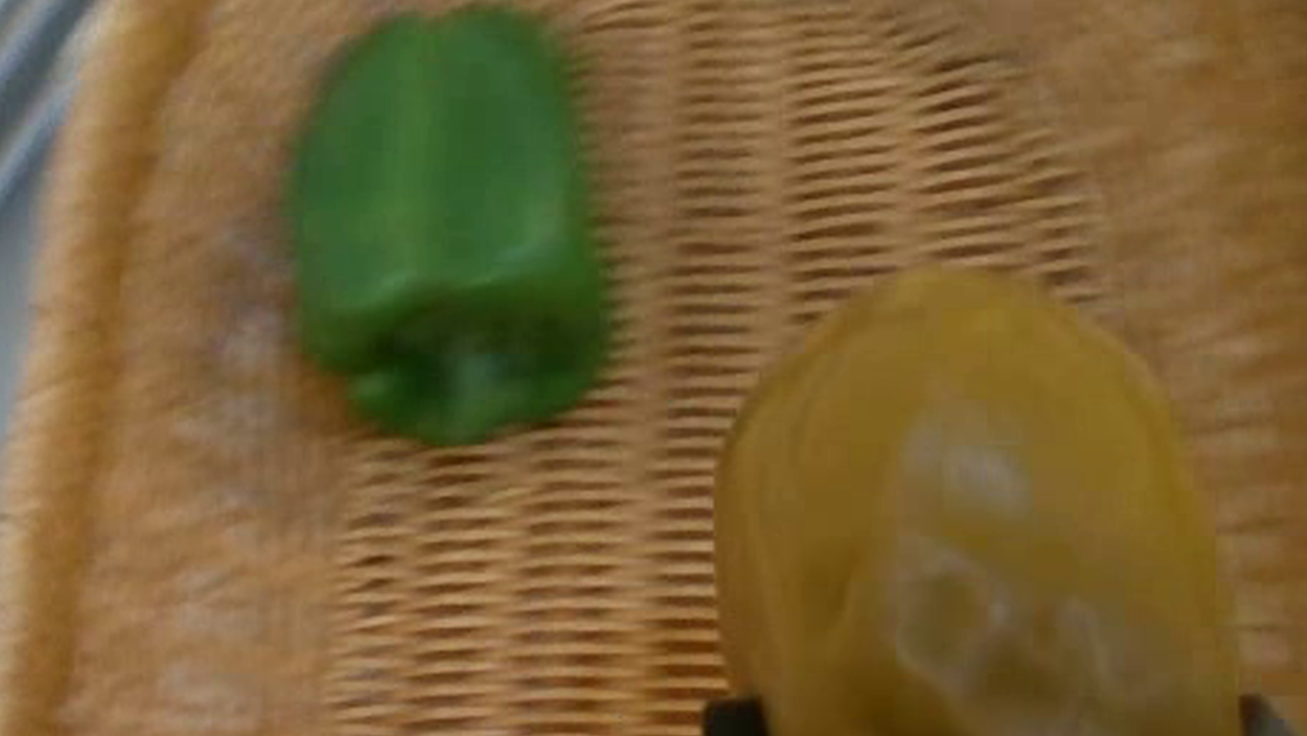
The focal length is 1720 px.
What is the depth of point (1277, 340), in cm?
34.3
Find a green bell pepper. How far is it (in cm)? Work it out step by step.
Pixel: (452, 223)
Opposite edges: (411, 15), (472, 444)
Apparent span = √((472 - 411)² + (444 - 15)²) = 433 px
Real span ≈ 9.1 cm
Depth = focal length · real span / apparent span = 1720 · 9.1 / 433 = 36.1 cm
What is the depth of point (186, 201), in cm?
37.8
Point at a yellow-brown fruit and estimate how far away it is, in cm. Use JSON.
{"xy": [980, 617], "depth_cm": 15.3}
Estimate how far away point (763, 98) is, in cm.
40.4
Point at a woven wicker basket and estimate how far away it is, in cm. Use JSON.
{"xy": [694, 606], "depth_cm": 37.0}
